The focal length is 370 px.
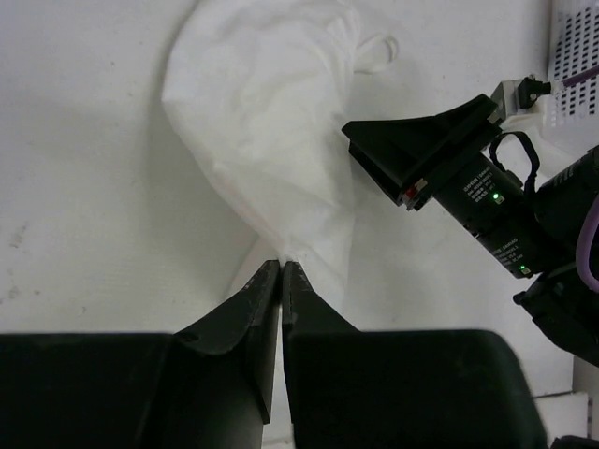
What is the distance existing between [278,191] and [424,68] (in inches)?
10.82

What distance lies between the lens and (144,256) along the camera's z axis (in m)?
0.284

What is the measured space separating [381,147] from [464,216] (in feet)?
0.310

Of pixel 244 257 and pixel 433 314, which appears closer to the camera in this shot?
pixel 244 257

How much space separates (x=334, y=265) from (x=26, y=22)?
30.1cm

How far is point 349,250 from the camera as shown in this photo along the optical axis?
1.234ft

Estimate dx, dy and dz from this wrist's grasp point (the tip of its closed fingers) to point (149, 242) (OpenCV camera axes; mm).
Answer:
(-108, -6, 137)

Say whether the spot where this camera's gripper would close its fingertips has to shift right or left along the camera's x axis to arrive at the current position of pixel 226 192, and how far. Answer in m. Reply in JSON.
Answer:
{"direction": "left", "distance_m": 0.050}

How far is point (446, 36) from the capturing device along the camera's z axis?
1.548ft

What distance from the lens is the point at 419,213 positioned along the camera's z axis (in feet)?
1.454

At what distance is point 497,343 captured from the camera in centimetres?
3.4

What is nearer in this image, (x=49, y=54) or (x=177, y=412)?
(x=177, y=412)

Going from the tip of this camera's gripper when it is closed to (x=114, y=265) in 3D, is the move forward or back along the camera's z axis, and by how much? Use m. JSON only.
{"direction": "forward", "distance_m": 0.124}

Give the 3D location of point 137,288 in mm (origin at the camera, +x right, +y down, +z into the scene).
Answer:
(-120, 46, 281)

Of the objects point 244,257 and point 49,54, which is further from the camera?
point 244,257

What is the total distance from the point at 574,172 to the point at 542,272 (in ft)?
0.294

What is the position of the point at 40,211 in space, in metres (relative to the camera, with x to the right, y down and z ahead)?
(-0.175, -0.012, 0.250)

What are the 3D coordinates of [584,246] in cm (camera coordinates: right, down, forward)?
(19.9, 1.1, 24.6)

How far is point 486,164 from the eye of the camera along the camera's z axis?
29.6 cm

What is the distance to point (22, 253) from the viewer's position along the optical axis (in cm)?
24.5

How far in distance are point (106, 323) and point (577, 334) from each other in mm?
356

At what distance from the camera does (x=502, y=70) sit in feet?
1.754

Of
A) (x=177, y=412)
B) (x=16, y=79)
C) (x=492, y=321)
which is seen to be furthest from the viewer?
(x=492, y=321)

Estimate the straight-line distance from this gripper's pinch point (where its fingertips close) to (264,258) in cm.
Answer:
18.3

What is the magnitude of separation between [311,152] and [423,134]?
0.330 feet

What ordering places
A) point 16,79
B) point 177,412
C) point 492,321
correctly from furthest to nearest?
point 492,321 → point 16,79 → point 177,412

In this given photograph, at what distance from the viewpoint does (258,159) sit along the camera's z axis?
314mm
